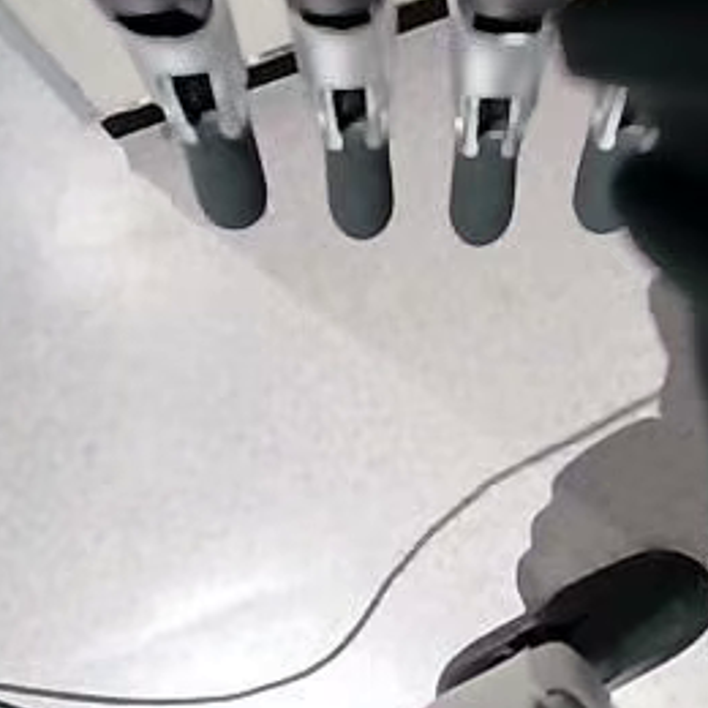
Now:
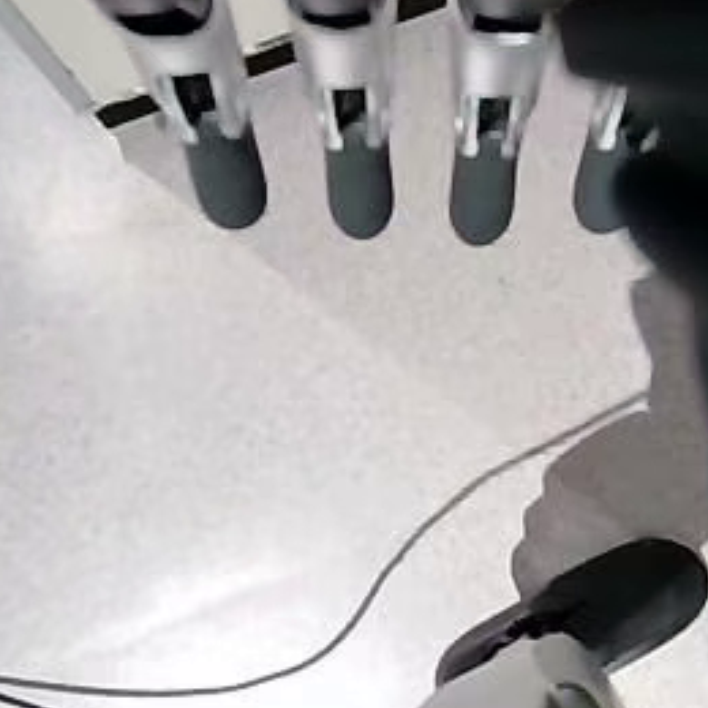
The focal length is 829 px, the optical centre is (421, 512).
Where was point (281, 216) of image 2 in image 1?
[283, 223]
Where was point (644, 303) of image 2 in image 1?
[650, 311]
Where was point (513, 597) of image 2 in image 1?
[517, 609]
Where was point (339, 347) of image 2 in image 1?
[341, 354]
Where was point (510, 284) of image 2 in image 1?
[514, 292]
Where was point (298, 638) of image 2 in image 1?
[298, 648]
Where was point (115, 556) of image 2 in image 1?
[117, 565]
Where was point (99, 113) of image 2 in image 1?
[105, 123]
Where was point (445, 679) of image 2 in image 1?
[444, 690]
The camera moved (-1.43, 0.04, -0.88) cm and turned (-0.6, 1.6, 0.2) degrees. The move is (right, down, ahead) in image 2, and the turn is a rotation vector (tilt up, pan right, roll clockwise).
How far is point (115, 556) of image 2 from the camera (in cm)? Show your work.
Same point in image 1: (117, 565)
Lens distortion: small
Corrected for the turn = (117, 565) rotated by (0.6, -1.6, -0.2) degrees = (91, 558)
Parallax in x = 91 − 115 = -24 px
Pixels from centre = 91 − 421 = -330 px
Depth = (focal length × move right − pixels from centre × move ahead) / parallax = (829 × (-1.43) − (-330) × (-0.88)) / (-24) = (-1185.47 − 290.4) / (-24) = -1475.87 / (-24) = 61.5 cm
